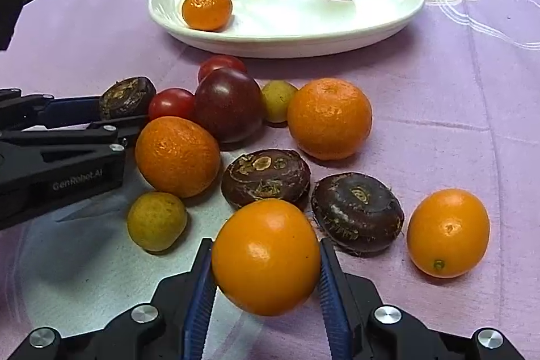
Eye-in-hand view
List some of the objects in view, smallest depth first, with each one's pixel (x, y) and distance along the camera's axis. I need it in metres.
- green yellow small fruit: [155, 221], 0.152 m
- green yellow small fruit: [277, 95], 0.201 m
- red cherry tomato: [215, 62], 0.218 m

